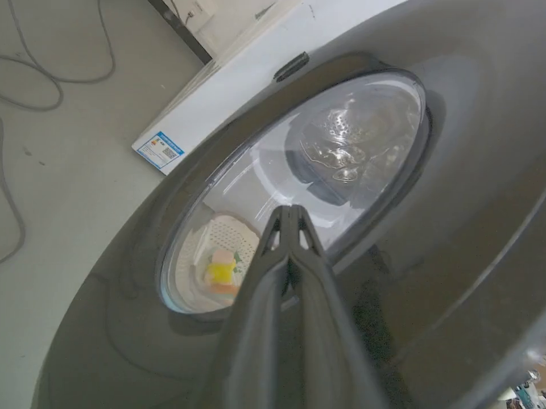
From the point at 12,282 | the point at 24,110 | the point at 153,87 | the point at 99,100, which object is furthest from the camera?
the point at 153,87

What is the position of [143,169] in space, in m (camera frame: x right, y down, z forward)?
(-0.319, -0.086, 0.703)

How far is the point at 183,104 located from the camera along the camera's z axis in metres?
0.56

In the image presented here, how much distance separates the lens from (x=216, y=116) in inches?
21.82

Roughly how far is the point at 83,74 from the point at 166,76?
0.23 m

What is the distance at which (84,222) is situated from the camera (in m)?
0.58

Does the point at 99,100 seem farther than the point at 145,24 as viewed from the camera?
No

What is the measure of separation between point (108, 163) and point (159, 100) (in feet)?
0.82

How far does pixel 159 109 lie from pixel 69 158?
0.911 feet

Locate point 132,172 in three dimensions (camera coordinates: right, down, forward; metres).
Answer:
(-0.333, -0.075, 0.682)

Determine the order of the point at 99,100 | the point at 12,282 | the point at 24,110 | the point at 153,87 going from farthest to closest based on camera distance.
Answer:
the point at 153,87
the point at 99,100
the point at 24,110
the point at 12,282

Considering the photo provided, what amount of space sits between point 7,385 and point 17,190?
0.32m

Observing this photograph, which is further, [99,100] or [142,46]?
[142,46]

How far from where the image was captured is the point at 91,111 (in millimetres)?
647

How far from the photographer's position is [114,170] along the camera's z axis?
0.65 metres

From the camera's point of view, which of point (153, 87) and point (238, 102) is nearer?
point (238, 102)

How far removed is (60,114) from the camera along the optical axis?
59.7 cm

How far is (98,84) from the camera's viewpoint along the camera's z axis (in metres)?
0.68

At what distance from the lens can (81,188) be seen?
1.945 feet

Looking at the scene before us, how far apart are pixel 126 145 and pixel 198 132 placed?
0.21 metres

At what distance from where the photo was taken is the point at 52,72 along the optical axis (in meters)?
0.61

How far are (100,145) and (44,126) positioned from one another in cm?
10.5

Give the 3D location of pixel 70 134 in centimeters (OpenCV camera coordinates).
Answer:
(-42.7, -14.7, 60.2)
